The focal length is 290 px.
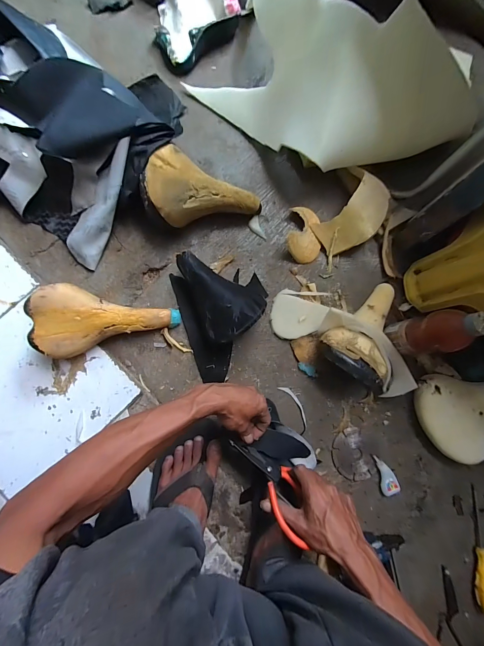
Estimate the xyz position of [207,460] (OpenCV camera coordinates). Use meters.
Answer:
(-0.065, 0.258, 0.540)

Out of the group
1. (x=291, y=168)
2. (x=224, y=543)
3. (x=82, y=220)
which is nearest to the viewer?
(x=224, y=543)

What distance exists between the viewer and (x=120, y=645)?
15.3cm

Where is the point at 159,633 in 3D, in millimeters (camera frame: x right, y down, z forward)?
(-48, 183, 170)

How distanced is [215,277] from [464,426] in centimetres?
56.0

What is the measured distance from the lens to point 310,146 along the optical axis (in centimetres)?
55.6

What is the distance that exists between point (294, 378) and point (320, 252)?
28.3cm

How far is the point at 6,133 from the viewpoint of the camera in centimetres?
52.4

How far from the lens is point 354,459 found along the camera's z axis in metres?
0.584

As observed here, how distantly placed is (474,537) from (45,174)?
3.693 feet

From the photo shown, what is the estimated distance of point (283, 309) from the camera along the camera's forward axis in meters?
0.605

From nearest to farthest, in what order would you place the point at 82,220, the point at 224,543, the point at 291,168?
the point at 224,543 < the point at 82,220 < the point at 291,168

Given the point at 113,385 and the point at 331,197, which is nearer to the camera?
the point at 113,385

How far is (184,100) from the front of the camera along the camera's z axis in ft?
2.160

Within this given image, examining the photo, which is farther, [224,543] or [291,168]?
[291,168]

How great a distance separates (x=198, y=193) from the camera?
0.561 metres

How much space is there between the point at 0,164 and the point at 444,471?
106.7cm

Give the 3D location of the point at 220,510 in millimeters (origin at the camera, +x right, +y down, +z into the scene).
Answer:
(-41, 360, 554)

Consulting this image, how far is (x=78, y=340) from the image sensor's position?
525 millimetres

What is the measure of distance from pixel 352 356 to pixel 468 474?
0.375 metres

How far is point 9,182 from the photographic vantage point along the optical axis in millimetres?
556

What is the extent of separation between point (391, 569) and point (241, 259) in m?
0.661

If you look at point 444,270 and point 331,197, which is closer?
point 444,270
